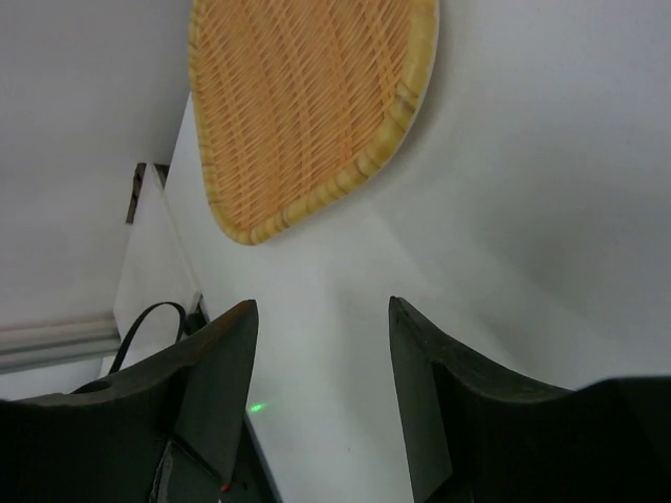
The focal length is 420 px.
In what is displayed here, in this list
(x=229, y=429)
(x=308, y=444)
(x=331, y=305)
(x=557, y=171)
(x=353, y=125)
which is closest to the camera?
(x=229, y=429)

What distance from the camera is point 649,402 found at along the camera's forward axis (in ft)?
0.108

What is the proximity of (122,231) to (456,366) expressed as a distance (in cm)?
51.6

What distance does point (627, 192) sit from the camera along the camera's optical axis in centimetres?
11.8

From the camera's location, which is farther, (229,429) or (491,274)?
(491,274)

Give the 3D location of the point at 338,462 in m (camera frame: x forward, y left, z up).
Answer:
(0.223, 0.000, -0.113)

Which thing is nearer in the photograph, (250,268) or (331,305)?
(331,305)

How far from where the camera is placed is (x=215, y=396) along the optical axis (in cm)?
9.8

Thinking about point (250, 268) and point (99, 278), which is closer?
point (250, 268)

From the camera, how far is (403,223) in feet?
0.600

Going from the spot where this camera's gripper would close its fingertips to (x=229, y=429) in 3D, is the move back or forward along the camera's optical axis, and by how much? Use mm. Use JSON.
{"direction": "back", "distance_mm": 40}

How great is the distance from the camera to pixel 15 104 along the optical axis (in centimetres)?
35.4

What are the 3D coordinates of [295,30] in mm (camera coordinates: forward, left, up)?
(222, 23, 121)

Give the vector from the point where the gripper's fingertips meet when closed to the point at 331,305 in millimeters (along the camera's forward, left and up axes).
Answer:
(73, -2, -8)

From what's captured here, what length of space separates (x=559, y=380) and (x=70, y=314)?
0.621m

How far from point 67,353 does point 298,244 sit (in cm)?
47.5

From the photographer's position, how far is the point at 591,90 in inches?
4.87

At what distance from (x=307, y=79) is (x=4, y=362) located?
53.7cm

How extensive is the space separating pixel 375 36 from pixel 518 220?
96 mm

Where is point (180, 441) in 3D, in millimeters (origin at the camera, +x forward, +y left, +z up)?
(77, 29, -35)

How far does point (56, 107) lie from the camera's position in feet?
1.219

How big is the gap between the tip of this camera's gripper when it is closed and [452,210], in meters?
0.064

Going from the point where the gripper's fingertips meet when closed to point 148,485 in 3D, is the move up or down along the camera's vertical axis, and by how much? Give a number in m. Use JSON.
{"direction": "down", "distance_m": 0.019}

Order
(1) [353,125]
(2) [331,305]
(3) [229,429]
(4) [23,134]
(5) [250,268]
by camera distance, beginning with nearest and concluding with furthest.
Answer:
(3) [229,429]
(1) [353,125]
(2) [331,305]
(5) [250,268]
(4) [23,134]

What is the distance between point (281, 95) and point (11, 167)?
321 millimetres

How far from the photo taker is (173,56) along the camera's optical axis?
1.262ft

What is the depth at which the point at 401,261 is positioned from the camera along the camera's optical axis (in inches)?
7.26
